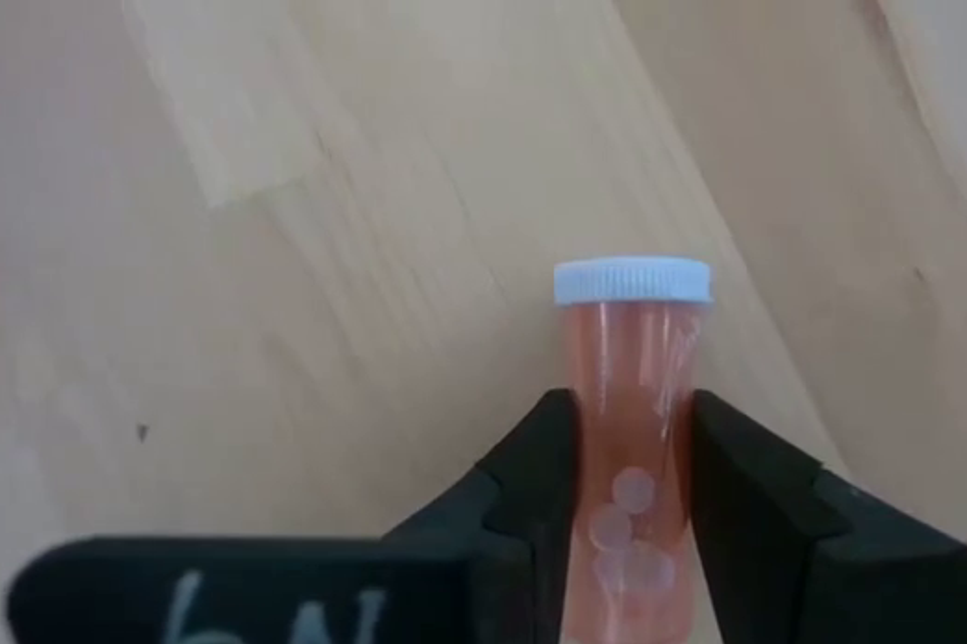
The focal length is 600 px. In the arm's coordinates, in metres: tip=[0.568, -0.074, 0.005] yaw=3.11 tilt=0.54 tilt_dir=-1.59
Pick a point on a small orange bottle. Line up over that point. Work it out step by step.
Small orange bottle: pixel (632, 298)
Where the gripper would land: (626, 430)
Gap right in the image ≈ -0.001 m
Gap up in the image ≈ 0.019 m
Image right, in the arm's axes = (cos(yaw), sin(yaw)) = (cos(3.11), sin(3.11)) = (-1.000, 0.032)
Image up, in the arm's axes = (-sin(yaw), cos(yaw)) = (-0.032, -1.000)
Move = gap right * image right + gap up * image up = -0.001 * (-1.000, 0.032) + 0.019 * (-0.032, -1.000) = (0.000, -0.019) m
Target = tip + move = (0.568, -0.074) + (0.000, -0.019) = (0.568, -0.093) m
Distance to move = sqrt(0.000^2 + (-0.019)^2) = 0.019 m
Already lined up (within 0.02 m)? 0.019 < 0.02, so yes
